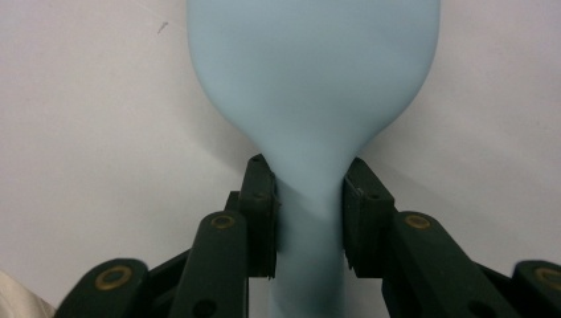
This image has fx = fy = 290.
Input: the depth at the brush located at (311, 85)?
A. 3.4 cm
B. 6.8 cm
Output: B
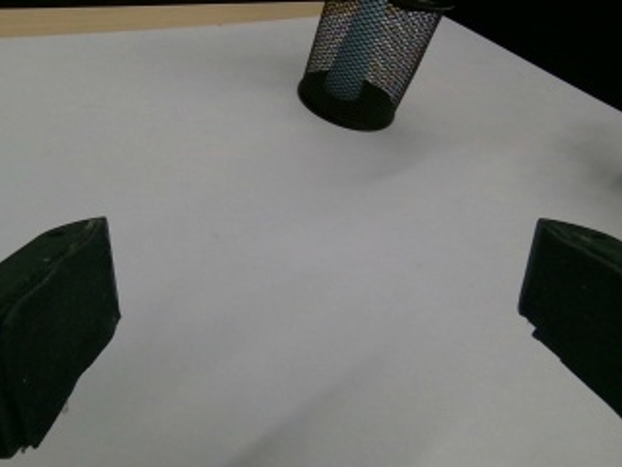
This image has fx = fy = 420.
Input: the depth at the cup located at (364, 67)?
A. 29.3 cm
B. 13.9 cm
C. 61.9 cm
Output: A
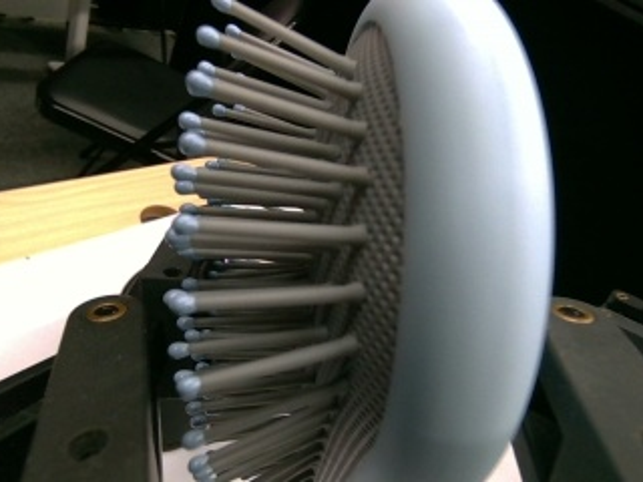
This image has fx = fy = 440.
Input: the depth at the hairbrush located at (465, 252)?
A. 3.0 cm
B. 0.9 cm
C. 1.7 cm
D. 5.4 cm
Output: D
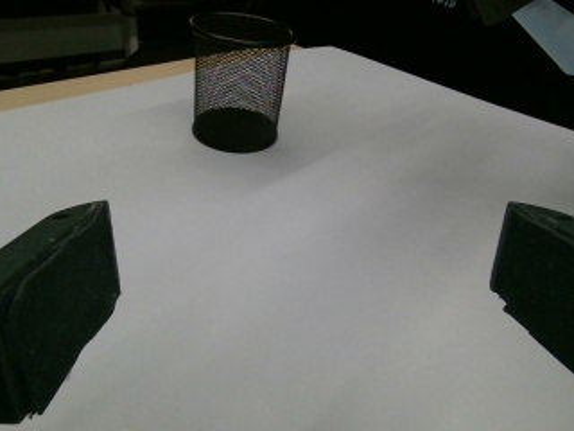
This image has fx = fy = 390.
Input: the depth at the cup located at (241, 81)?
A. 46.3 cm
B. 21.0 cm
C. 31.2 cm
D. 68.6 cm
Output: C
